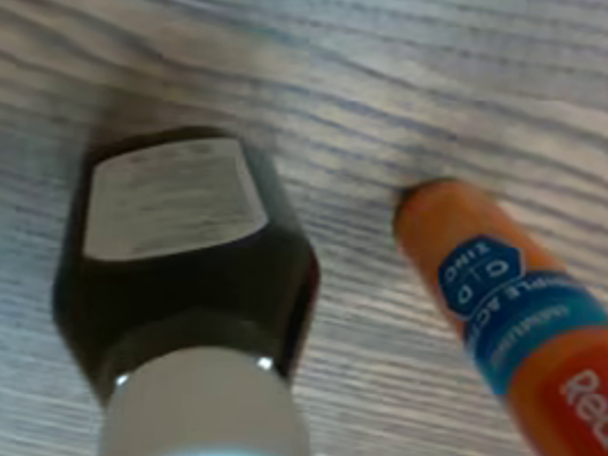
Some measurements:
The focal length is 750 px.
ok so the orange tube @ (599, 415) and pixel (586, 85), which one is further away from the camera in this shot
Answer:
The more distant is pixel (586, 85).
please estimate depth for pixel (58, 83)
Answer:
173 millimetres from the camera.
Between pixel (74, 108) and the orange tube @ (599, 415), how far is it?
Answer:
approx 128 millimetres
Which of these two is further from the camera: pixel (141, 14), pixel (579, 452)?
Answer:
Pixel (141, 14) sits farther back.
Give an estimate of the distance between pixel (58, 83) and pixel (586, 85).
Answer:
Somewhere around 131 millimetres.
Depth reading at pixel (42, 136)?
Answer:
It's roughly 177 millimetres from the lens.
